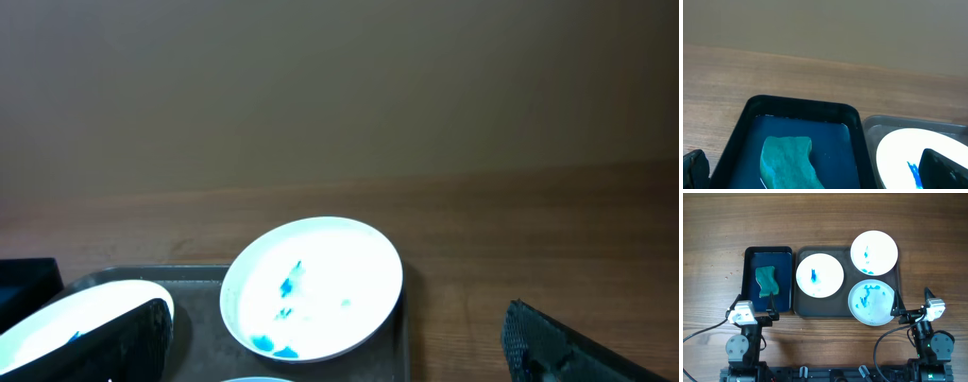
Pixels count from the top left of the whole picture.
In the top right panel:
* **the sponge @ (794, 170) side relative to gripper (left/right):** left
* **the sponge @ (794, 170) vertical offset from gripper line, tool frame (m):** down by 0.131
* **the container @ (751, 157) L/R of the jaws:** left
